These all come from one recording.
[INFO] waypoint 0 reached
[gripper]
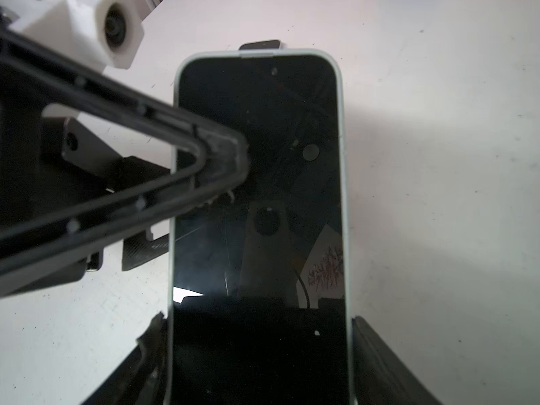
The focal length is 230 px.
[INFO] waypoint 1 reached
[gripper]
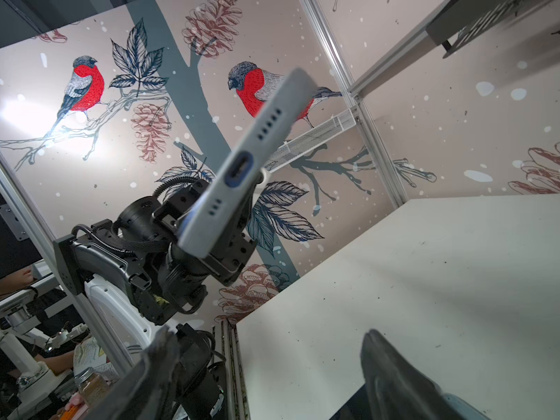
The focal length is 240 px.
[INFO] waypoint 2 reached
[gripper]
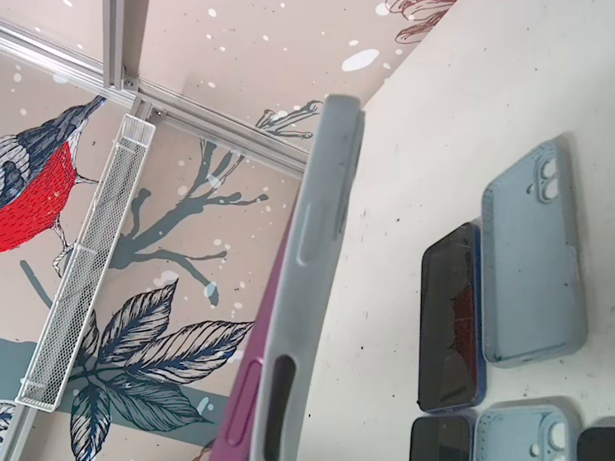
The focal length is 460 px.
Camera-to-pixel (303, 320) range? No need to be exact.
10 centimeters
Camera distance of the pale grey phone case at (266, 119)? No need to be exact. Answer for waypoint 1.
7 centimeters
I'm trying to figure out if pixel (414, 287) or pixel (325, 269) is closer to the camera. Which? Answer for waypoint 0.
Pixel (325, 269)
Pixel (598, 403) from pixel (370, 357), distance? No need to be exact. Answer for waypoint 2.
26 centimeters
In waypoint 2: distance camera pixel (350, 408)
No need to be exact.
50 centimeters
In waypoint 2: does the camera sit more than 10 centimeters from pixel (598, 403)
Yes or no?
Yes
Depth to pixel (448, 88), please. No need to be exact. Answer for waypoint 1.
59 centimeters
